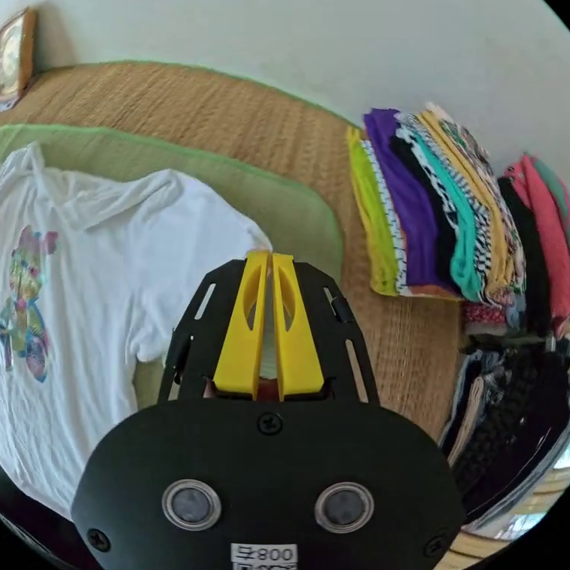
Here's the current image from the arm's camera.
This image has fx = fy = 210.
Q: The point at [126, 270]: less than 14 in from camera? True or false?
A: True
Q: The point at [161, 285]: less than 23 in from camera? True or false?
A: True
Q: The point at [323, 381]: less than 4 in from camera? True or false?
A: True
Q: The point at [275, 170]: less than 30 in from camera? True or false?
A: True
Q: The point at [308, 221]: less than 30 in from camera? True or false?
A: True
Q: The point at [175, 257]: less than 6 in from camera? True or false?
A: False
